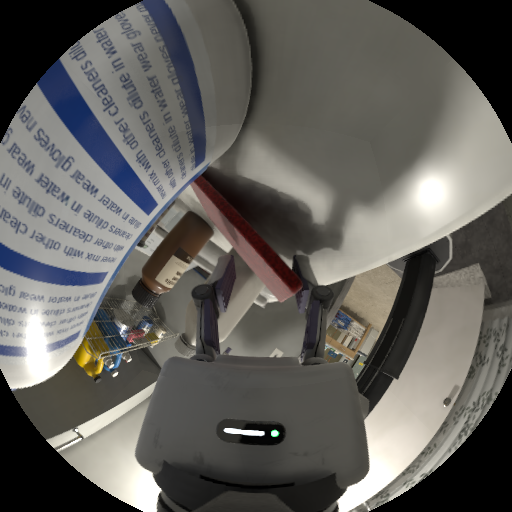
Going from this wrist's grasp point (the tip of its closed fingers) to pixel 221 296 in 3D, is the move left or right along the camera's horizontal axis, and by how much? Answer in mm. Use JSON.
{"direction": "left", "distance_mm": 29}

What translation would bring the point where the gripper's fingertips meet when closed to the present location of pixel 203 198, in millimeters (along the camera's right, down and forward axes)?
(-54, -68, 7)

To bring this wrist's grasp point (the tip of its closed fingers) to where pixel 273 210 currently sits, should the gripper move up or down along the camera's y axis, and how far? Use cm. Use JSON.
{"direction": "up", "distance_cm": 5.0}

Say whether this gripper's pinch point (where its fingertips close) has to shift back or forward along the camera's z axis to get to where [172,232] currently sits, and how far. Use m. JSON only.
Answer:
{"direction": "forward", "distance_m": 0.143}

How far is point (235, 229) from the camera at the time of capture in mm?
111

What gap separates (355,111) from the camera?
33 millimetres

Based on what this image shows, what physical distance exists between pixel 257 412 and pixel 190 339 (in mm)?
218

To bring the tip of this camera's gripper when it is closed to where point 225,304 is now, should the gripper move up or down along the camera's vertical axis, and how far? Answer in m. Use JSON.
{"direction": "down", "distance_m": 0.018}

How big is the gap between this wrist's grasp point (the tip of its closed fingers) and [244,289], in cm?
9.1

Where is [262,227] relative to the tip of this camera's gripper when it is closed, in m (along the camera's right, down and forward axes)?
(0.001, -0.044, 0.028)

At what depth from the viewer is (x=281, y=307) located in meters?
1.140

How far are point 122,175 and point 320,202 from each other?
3.47 inches

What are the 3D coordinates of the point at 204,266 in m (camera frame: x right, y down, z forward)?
(-0.159, 0.033, 0.504)

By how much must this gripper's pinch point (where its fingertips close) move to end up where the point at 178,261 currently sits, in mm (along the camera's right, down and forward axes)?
(-142, -6, 140)

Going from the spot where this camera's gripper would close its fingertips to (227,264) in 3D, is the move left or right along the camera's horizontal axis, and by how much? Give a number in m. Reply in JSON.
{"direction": "left", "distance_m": 0.028}

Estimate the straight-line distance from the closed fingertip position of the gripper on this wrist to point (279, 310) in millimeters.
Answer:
1076

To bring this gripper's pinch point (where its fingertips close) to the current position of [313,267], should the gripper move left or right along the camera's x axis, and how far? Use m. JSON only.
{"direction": "right", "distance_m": 0.052}

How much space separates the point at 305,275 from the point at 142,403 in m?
1.631

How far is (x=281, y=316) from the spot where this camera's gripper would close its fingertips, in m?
1.082

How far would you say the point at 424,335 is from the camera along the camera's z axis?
763 mm
